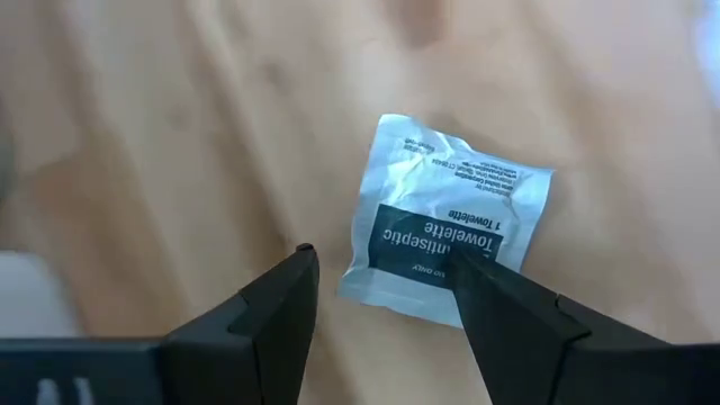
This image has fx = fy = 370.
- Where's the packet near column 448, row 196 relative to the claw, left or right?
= right
